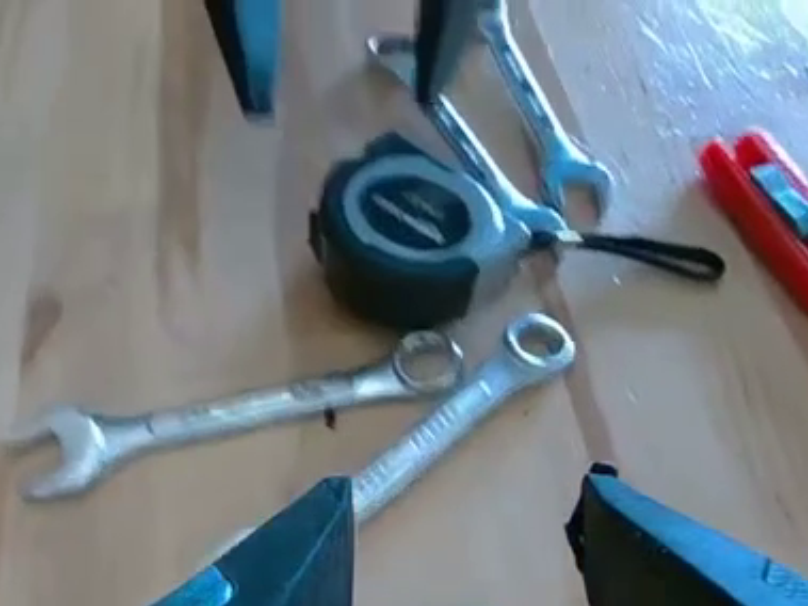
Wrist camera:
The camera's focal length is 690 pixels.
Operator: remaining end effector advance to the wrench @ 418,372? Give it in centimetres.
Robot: approximately 12.1 cm
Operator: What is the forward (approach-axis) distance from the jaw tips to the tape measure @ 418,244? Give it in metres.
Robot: approximately 0.123 m
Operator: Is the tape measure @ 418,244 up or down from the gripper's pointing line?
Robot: up
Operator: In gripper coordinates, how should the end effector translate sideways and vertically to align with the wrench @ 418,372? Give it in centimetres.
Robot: left 0.6 cm; down 2.0 cm
